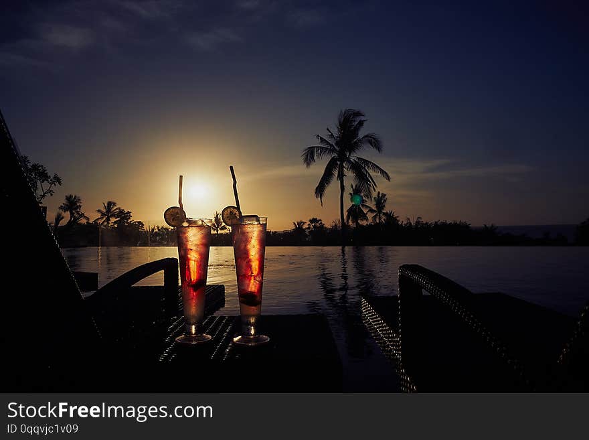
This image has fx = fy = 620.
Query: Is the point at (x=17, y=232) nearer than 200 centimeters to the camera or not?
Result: yes
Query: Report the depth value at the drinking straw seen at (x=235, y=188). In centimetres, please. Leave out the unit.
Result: 131.4
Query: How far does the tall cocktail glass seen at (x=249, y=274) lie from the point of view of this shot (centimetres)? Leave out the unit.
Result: 105.9
